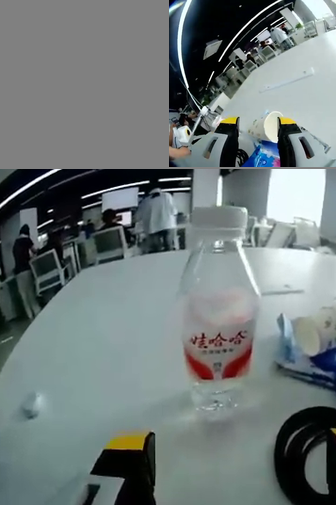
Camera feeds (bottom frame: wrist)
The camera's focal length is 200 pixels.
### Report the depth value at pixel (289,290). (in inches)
About 15.9 in.

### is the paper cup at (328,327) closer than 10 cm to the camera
No.

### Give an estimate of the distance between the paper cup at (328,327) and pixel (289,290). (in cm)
About 27.8 cm.

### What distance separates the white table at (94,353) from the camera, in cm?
About 30.8 cm.

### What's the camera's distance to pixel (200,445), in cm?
About 16.1 cm.

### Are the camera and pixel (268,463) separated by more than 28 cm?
No.

